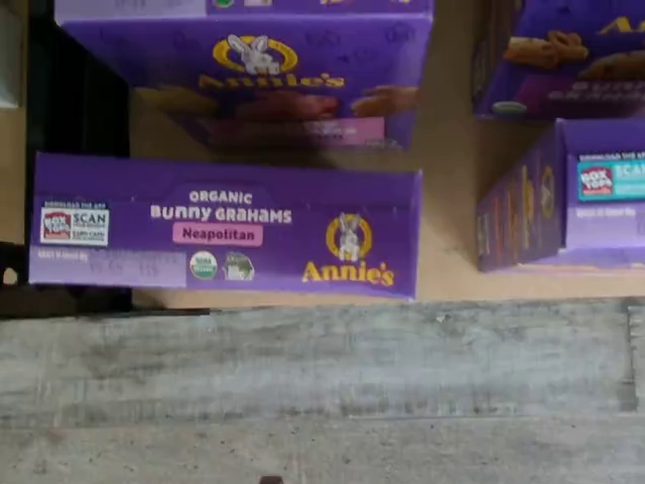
The range offset of point column 478, row 365 beyond point column 336, row 145 is 7.0 centimeters.
The distance from the camera to point column 46, row 76 comes out to 36.9 centimeters.
Seen from the camera, point column 205, row 120 lies at a depth of 33.7 centimeters.
Of point column 351, row 324 and point column 533, row 155, nearest the camera position is point column 533, row 155.
Measured from the camera, point column 249, row 168 is 21.0 centimeters away.
The real-world distance between point column 478, row 365 and point column 46, row 76 is approximately 35.4 centimeters.
